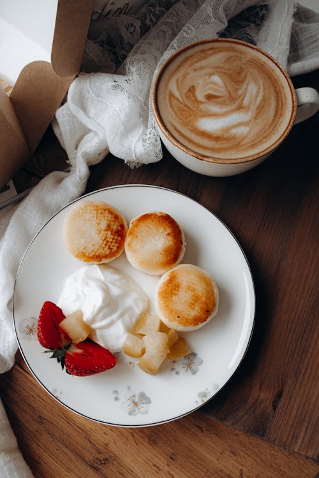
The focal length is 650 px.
**Question:** Grasp planning: width of the sliced strawberry @ (88, 359)?
Options: 12.9 centimeters | 3.1 centimeters | 1.5 centimeters | 6.3 centimeters
**Answer:** 3.1 centimeters

**Question:** Is the breadth of the golden-browned pancake @ (186, 297) smaller than 10 centimeters?
Options: Yes | No
**Answer:** Yes

**Question:** Judging by the image, how wide do you think the white ceramic plate is?
Options: 21.0 centimeters | 12.3 centimeters
**Answer:** 21.0 centimeters

**Question:** how far away is the white ceramic plate from the camera in this shot
Options: 122.3 centimeters | 57.1 centimeters | 261.9 centimeters
**Answer:** 57.1 centimeters

